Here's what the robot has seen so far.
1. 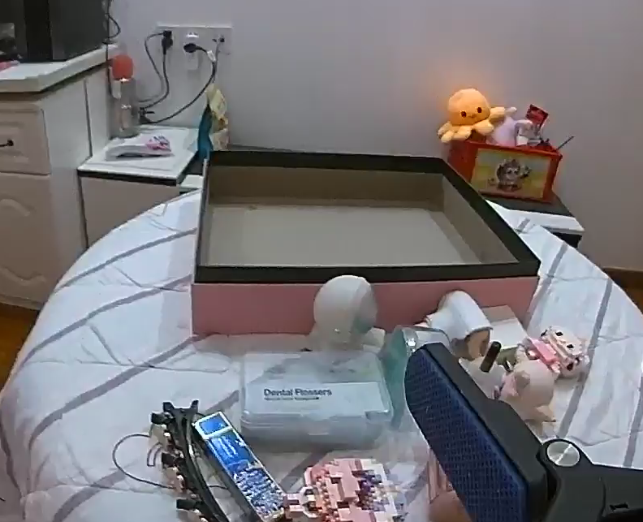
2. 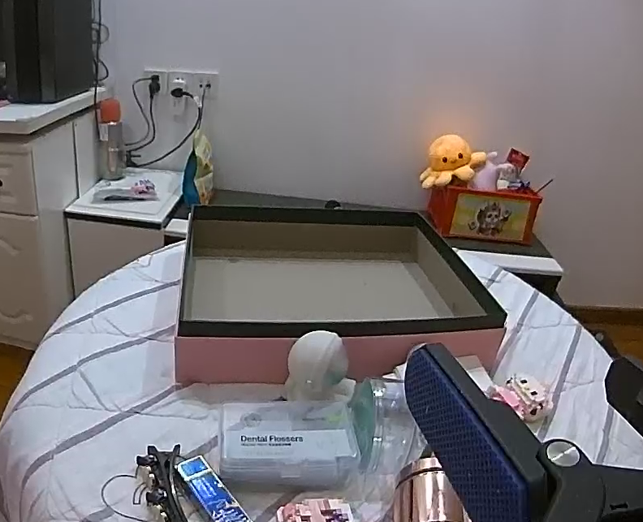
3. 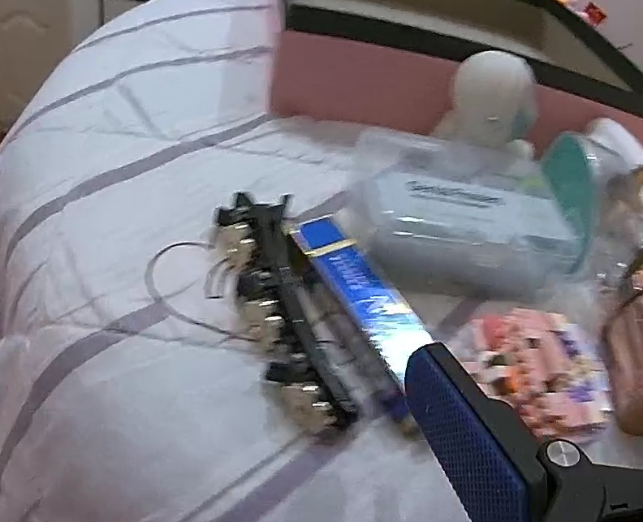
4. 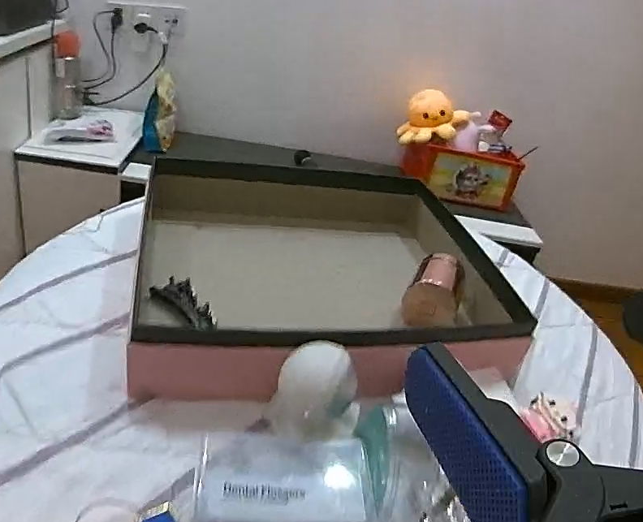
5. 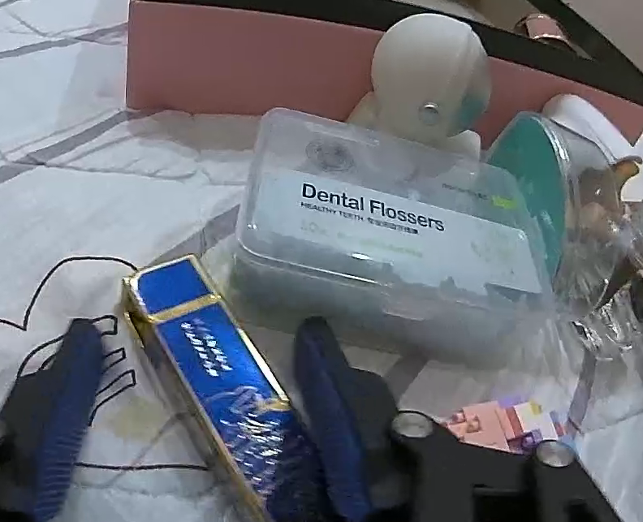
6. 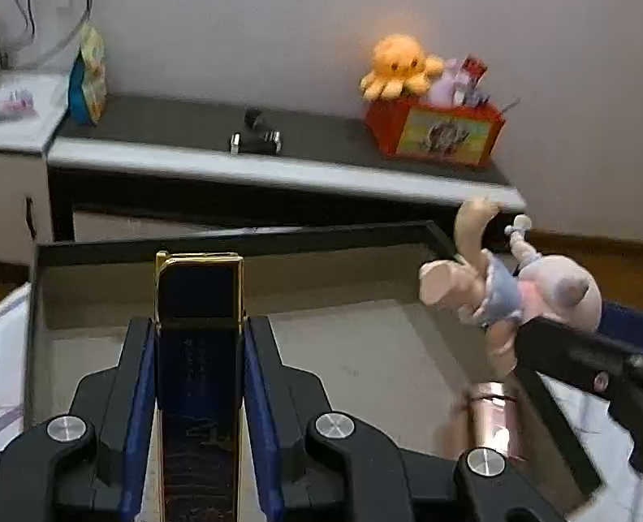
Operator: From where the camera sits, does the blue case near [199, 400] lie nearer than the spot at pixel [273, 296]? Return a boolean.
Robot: true
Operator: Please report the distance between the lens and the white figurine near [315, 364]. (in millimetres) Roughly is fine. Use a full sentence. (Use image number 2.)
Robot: From where the picture was taken, the white figurine near [315, 364] is about 348 mm away.
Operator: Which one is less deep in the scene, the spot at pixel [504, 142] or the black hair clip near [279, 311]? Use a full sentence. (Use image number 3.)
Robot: Between the black hair clip near [279, 311] and the spot at pixel [504, 142], the nearer to the camera turns out to be the black hair clip near [279, 311].
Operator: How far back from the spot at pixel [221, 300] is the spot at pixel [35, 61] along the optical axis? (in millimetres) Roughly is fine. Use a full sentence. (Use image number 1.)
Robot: The depth gap between the spot at pixel [221, 300] and the farther spot at pixel [35, 61] is 783 mm.
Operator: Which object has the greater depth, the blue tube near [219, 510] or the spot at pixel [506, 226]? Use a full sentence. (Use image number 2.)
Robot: As for the blue tube near [219, 510] and the spot at pixel [506, 226], the farther away is the spot at pixel [506, 226].
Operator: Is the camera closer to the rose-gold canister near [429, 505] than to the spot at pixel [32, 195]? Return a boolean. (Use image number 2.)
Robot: true
